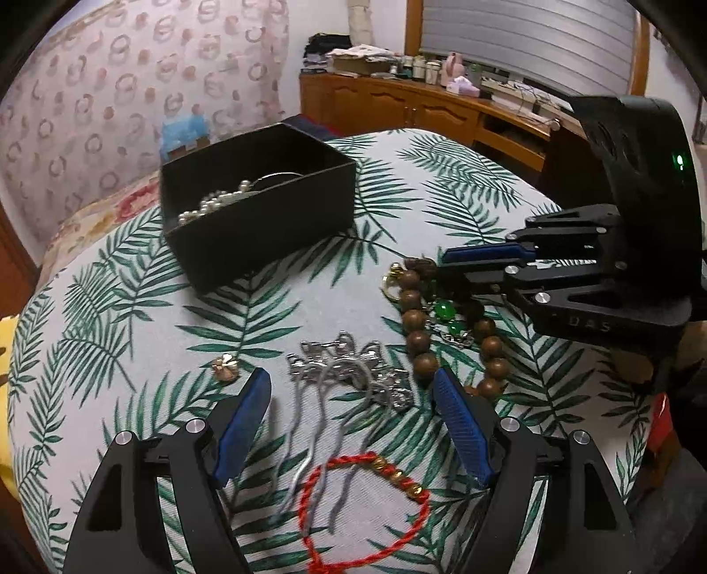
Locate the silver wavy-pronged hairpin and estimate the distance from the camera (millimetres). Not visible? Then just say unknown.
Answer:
(x=340, y=375), 135 mm
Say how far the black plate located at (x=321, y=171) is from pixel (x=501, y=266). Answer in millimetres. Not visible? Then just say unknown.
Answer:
unknown
